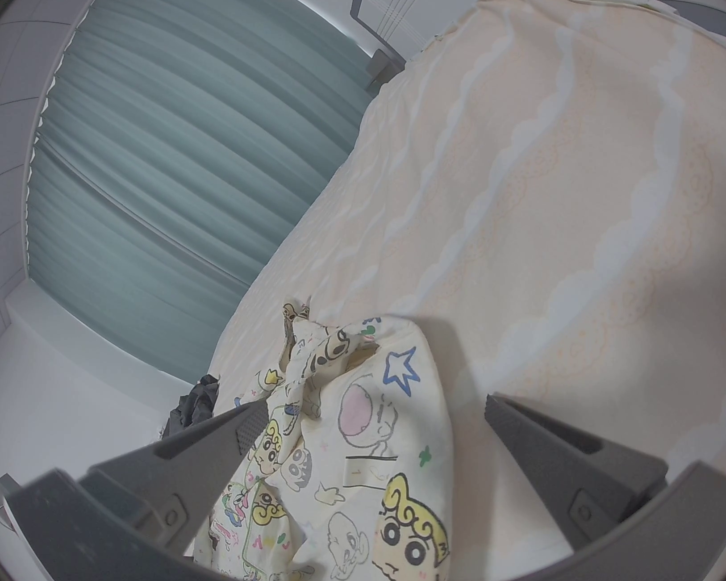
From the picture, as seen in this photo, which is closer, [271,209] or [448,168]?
[448,168]

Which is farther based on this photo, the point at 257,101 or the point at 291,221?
the point at 291,221

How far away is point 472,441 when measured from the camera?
0.082 metres

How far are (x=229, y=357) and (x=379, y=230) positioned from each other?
75.9 centimetres

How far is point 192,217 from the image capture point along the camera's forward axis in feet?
4.276

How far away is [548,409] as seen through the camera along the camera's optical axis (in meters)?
0.064

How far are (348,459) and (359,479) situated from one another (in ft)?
0.041

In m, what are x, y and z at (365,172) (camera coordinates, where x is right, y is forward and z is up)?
(0.004, 0.375, 0.205)

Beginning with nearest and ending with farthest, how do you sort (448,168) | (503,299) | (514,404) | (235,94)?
(514,404), (503,299), (448,168), (235,94)

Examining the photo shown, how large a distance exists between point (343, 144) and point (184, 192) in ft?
3.501

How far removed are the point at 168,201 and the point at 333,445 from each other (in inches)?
70.80

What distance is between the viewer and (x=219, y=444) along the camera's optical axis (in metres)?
0.058

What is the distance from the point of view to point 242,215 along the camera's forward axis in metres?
1.380

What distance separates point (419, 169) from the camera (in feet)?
0.642

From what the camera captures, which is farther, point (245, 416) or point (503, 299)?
point (503, 299)

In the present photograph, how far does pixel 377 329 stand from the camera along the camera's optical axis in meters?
0.131

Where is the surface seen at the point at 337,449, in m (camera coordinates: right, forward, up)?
(-0.016, 0.120, -0.093)

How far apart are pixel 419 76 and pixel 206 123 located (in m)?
1.474

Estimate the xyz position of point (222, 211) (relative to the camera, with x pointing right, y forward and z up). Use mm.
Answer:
(-925, 1334, 512)

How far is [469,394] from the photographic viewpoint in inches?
3.71

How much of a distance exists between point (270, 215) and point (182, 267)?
828 mm

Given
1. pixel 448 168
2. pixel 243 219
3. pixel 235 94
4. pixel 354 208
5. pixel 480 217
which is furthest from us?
pixel 243 219

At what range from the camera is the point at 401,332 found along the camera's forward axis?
0.127m
